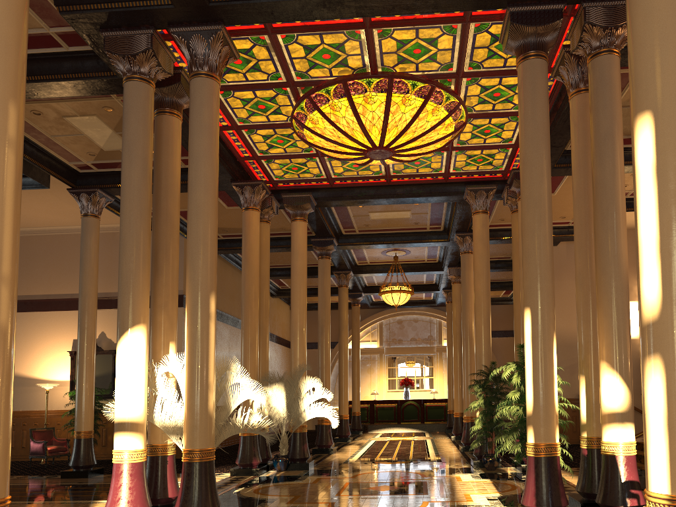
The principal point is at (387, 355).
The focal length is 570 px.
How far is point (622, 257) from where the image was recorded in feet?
21.0

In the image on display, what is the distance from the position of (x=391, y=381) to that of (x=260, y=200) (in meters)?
17.4

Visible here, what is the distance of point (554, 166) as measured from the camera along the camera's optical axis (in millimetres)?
11305

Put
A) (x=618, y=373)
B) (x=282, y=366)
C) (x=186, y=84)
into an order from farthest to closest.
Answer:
(x=282, y=366) → (x=186, y=84) → (x=618, y=373)

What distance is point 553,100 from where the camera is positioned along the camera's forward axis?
913 centimetres

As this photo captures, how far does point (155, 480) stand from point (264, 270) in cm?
616

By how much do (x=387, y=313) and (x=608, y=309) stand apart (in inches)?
873

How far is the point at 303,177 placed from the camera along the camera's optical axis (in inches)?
481

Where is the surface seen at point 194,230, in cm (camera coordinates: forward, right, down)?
(672, -223, -147)

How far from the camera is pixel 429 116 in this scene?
354 inches

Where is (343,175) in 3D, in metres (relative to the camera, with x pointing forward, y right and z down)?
(12.15, -0.89, -3.82)

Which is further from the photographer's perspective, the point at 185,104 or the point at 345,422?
the point at 345,422

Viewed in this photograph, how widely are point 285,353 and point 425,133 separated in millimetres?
18987

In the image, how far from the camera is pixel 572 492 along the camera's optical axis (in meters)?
8.46

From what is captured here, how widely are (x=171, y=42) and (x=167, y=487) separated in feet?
19.1

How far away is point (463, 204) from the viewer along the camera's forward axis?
525 inches

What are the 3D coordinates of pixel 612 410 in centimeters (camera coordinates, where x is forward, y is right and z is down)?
(630, 252, 60)

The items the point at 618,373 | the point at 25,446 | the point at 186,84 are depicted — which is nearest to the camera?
the point at 618,373

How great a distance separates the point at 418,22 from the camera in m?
7.21

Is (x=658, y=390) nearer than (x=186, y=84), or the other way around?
(x=658, y=390)

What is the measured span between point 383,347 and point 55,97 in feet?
68.5

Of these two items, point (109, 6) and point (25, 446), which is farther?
point (25, 446)

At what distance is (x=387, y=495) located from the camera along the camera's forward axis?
8585 millimetres
